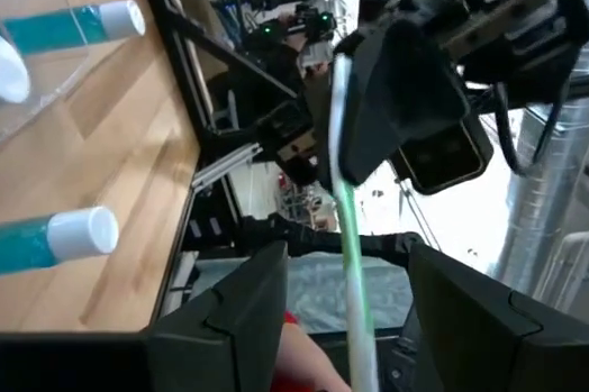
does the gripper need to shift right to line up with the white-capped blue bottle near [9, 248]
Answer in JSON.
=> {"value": false}
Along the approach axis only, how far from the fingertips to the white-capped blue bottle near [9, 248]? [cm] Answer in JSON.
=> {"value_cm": 6.1}
